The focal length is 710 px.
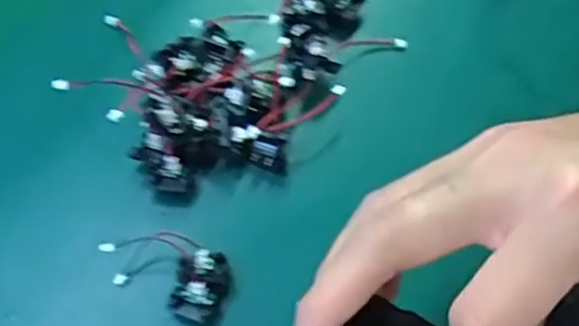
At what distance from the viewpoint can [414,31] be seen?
0.39 metres

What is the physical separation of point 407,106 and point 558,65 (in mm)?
86

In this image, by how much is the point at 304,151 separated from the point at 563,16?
16.7 cm

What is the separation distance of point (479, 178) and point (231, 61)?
0.593 ft

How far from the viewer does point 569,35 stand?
15.27 inches

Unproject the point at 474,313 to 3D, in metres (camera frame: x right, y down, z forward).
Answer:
(0.050, 0.041, 0.195)

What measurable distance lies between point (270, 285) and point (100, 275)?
0.258 ft

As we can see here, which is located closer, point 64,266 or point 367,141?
point 64,266

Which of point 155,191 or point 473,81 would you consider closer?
point 155,191

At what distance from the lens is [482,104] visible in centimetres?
36.6

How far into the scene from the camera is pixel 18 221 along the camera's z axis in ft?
1.10

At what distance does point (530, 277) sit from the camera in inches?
7.45

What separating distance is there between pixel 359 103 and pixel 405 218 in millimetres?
161

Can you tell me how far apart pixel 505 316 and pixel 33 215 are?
0.766 feet

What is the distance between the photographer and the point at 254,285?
329mm

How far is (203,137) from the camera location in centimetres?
33.4

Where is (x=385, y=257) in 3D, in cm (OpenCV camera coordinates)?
(2.8, 2.7, 20.5)

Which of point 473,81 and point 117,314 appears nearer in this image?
point 117,314

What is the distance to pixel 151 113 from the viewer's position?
13.06 inches

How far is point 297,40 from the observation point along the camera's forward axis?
35.5cm

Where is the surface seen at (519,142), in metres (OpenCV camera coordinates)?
(0.066, -0.006, 0.207)
